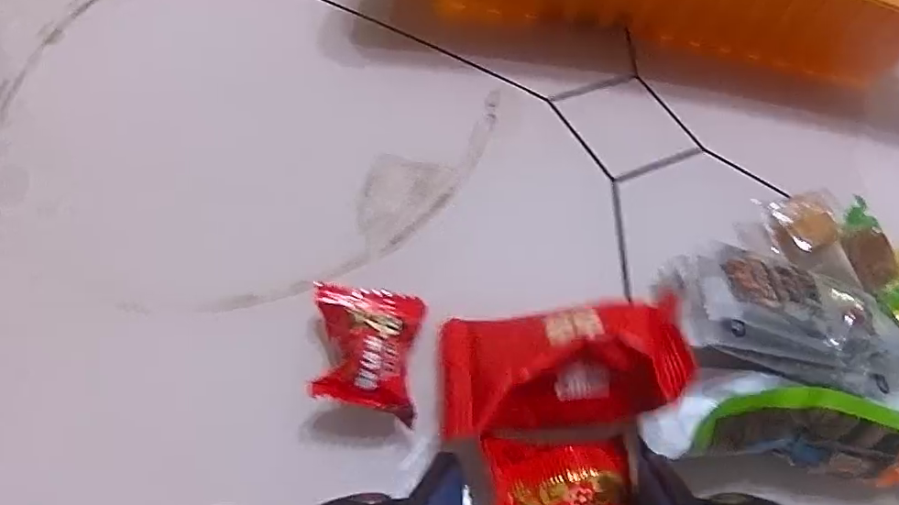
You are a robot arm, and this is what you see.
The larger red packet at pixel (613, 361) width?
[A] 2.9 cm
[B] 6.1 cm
A

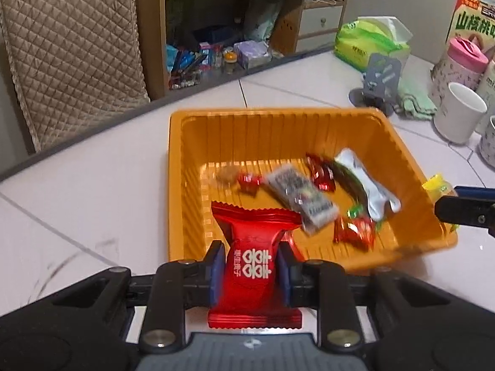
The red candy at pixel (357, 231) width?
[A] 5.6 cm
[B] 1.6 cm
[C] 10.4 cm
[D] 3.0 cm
D

